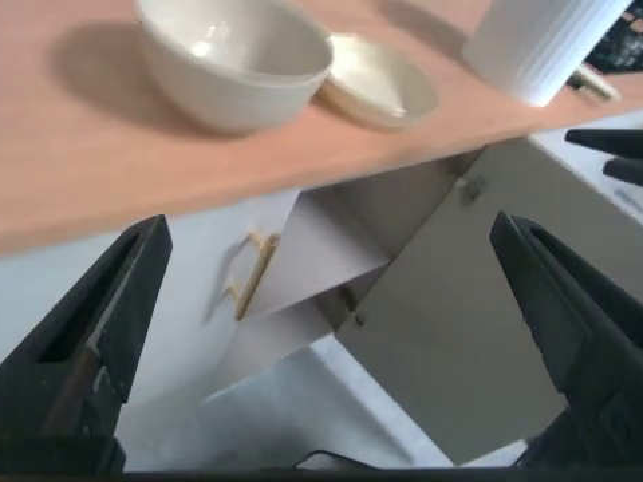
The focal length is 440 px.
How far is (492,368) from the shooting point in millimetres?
788

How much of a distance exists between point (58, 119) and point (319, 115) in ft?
0.699

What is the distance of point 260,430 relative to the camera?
984 mm

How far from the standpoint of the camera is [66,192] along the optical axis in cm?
24.3

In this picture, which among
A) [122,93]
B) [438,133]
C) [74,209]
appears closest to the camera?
[74,209]

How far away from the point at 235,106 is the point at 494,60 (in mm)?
480

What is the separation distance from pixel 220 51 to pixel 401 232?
547mm

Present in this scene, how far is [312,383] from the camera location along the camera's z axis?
3.657ft

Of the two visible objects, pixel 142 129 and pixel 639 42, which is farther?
pixel 639 42

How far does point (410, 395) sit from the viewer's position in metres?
0.974

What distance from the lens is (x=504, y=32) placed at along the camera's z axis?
0.620 m

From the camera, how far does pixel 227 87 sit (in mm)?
289

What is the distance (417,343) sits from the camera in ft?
2.929

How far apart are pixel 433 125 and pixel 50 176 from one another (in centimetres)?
36.4

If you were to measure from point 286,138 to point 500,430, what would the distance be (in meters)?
0.753

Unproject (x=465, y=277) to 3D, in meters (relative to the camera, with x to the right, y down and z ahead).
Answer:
(0.247, 0.064, 0.761)

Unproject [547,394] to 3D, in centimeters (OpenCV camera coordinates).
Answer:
(37.2, 25.4, 73.0)

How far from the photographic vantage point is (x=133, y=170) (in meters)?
0.273

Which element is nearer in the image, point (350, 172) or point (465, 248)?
point (350, 172)

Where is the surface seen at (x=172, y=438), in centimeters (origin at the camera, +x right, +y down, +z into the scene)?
(-31.2, 41.3, 88.8)

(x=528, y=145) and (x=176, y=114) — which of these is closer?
(x=176, y=114)

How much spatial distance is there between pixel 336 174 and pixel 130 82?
0.181 meters

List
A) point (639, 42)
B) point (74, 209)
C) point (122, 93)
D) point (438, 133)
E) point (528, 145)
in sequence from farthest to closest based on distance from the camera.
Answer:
point (639, 42) > point (528, 145) > point (438, 133) > point (122, 93) > point (74, 209)
